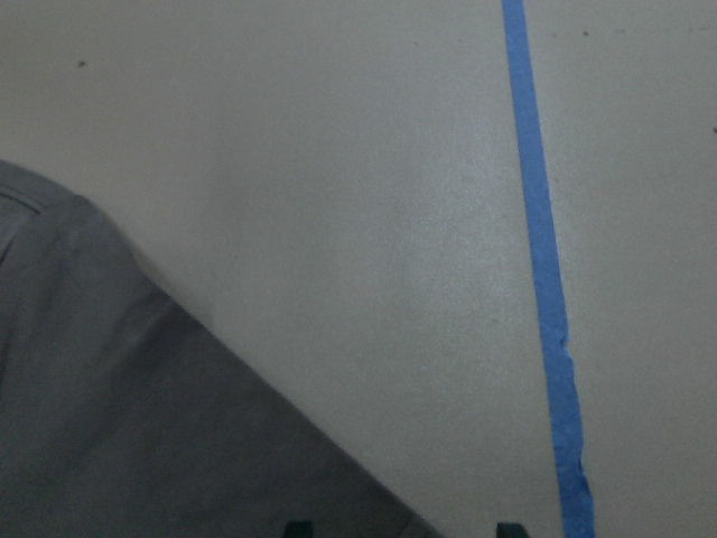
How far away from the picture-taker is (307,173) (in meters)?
0.224

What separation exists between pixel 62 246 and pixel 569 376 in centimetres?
20.4

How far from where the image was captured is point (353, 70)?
9.69 inches

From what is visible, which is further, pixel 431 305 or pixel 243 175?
pixel 243 175

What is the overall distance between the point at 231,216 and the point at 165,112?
0.230 ft

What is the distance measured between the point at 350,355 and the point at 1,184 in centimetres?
17.9

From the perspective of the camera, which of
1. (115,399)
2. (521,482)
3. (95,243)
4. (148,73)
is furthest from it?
(148,73)

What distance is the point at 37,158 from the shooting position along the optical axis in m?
0.240

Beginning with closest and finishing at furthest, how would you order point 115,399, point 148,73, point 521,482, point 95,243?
point 521,482 → point 115,399 → point 95,243 → point 148,73

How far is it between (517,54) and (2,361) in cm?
25.3

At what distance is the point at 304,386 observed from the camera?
185mm

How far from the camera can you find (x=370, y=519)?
16.5 cm

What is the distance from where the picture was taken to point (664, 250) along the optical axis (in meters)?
0.195

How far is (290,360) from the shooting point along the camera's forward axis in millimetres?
189

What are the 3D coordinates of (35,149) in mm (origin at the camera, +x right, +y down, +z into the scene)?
(-152, -55, 242)

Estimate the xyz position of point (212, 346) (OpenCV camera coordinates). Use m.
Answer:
(-0.055, 0.030, 0.194)

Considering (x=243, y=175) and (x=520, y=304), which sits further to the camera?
(x=243, y=175)

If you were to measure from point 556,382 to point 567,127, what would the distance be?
11.1cm

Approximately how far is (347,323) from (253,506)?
0.069 m

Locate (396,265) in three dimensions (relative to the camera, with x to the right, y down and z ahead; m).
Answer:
(0.014, -0.001, 0.202)

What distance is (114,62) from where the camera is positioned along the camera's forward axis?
0.262 m

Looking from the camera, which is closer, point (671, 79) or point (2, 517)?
point (2, 517)

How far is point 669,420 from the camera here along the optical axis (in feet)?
0.558
